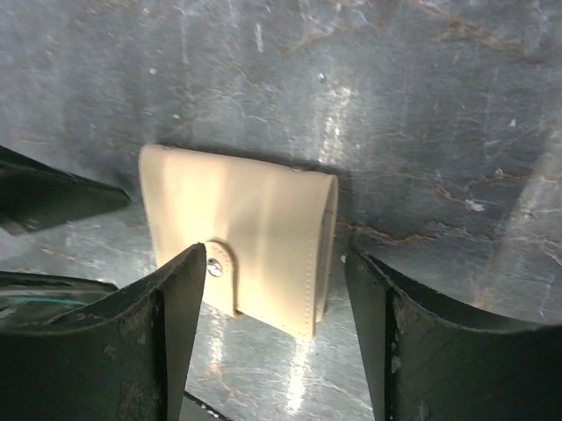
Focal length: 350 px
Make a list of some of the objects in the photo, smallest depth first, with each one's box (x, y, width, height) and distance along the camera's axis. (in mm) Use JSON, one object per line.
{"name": "beige leather wallet", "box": [140, 145, 198, 194], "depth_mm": 148}
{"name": "black plastic object", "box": [0, 146, 129, 89], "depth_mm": 189}

